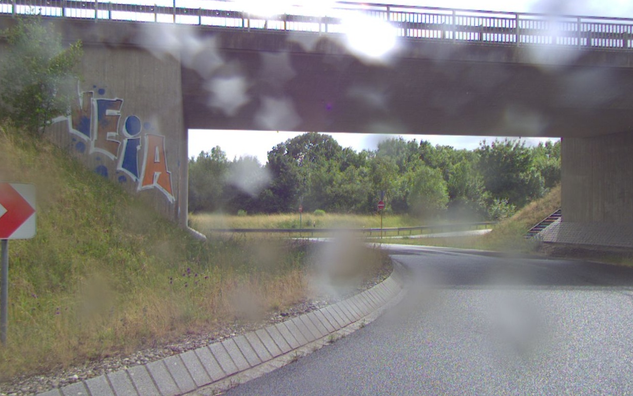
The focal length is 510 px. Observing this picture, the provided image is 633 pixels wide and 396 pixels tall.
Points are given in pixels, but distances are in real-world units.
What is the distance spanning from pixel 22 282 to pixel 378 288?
18.1ft

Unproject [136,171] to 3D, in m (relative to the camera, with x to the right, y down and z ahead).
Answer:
(-5.15, -0.73, 14.04)

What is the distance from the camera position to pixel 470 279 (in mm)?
11288

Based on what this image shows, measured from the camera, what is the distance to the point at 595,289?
1047 centimetres

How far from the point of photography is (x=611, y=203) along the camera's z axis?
2651 cm

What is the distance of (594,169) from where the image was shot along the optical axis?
90.3 ft

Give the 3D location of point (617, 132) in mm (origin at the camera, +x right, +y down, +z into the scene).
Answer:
(14565, -3071, 26320)

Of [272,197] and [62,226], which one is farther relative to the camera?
[272,197]

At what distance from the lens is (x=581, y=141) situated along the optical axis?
28486 millimetres

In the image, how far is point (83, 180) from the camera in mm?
10708

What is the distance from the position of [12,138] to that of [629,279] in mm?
14038

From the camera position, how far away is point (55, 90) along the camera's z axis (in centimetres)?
1198

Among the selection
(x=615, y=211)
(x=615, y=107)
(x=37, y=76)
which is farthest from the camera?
(x=615, y=211)

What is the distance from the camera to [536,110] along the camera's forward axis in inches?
824

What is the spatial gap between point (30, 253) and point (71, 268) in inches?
25.1

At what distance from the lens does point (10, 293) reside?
6.46 metres

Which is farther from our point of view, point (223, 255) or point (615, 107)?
point (615, 107)

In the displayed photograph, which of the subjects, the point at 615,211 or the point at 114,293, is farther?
the point at 615,211

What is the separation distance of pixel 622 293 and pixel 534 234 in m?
19.8

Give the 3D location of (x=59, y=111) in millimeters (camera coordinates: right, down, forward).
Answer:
(-6021, -1953, 11349)

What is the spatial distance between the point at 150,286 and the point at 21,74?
20.8ft

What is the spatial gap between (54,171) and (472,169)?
7545 cm

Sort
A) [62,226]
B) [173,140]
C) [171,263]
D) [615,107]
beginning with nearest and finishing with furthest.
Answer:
[62,226], [171,263], [173,140], [615,107]
